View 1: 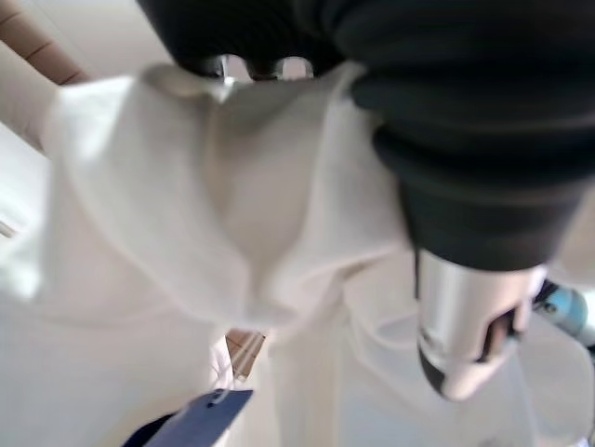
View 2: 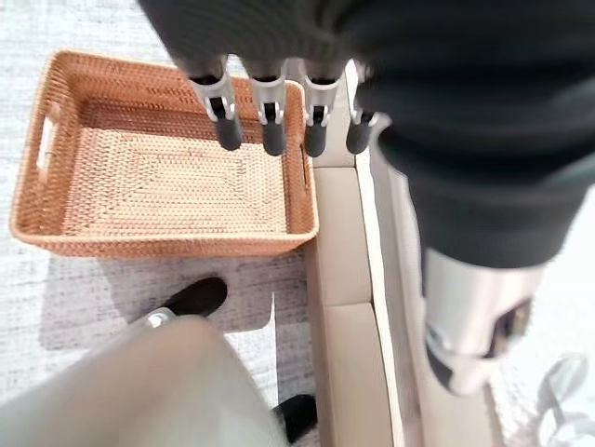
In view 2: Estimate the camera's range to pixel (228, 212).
0.565 m
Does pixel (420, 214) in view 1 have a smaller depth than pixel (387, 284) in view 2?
Yes
